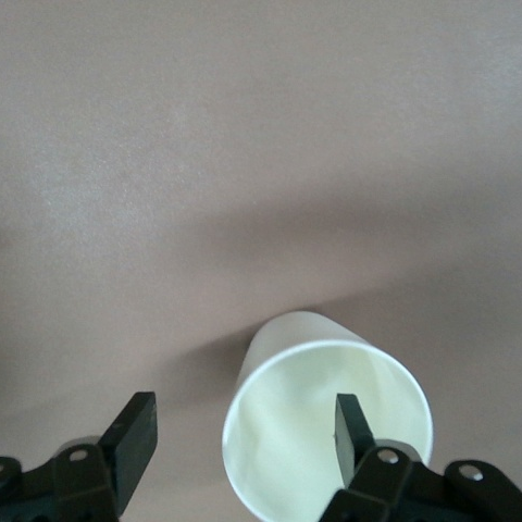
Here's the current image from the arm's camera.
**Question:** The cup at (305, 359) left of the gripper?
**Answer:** No

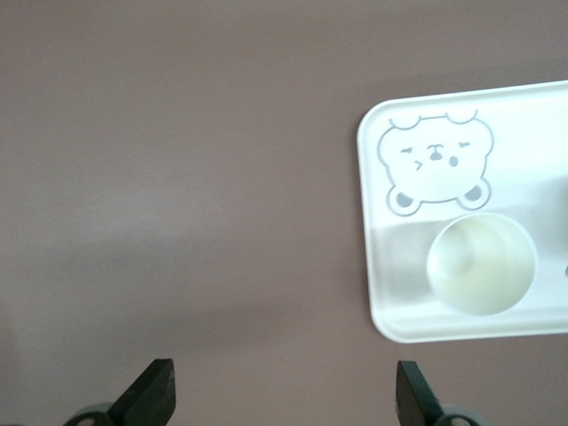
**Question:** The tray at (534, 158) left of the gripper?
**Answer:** No

